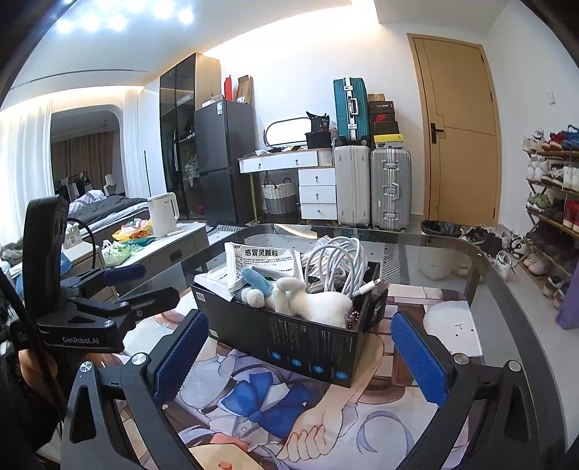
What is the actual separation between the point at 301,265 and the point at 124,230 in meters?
1.339

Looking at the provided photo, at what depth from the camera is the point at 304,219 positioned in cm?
211.4

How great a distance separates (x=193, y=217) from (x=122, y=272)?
9.363ft

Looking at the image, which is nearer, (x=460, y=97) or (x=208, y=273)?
(x=208, y=273)

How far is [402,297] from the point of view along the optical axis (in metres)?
0.294

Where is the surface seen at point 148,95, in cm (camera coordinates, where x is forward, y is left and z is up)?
(217.7, 234.1, 239.2)

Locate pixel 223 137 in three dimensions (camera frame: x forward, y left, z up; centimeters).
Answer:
(200.8, 80.1, 118.0)

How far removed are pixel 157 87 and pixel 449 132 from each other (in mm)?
3852

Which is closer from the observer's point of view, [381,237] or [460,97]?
[381,237]

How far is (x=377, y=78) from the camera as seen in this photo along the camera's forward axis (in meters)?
1.648

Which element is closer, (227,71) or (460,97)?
(460,97)

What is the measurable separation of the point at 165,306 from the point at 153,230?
1.191m

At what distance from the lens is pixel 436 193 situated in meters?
1.946

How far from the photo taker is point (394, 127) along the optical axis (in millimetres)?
1575

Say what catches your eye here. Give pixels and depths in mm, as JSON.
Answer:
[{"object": "packet", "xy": [266, 259], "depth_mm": 233}, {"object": "black box", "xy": [311, 340], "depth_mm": 161}]

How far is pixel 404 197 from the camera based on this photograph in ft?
5.422

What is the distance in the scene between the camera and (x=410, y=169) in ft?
5.096

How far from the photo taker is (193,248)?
107.7 cm
